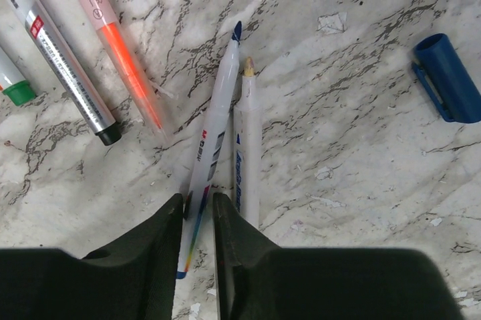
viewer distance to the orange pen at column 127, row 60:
5 in
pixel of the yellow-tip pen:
column 248, row 147
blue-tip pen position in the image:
column 213, row 133
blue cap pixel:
column 449, row 79
